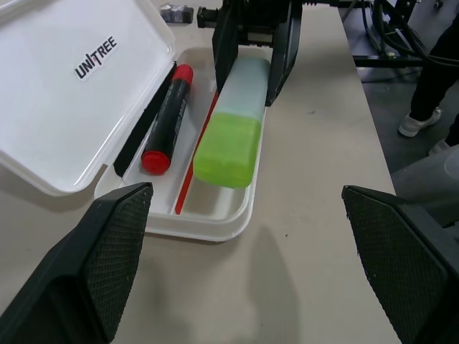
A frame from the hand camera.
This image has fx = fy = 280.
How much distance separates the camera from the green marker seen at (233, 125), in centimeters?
Approx. 14.0 cm
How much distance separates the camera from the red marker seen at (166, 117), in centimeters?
Approx. 20.1 cm
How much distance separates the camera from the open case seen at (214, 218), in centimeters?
Approx. 16.4 cm
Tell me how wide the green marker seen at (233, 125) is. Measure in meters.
Approx. 0.027 m
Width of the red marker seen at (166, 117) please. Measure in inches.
Approx. 0.7 in
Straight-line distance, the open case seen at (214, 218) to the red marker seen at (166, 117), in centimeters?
Approx. 8.4 cm
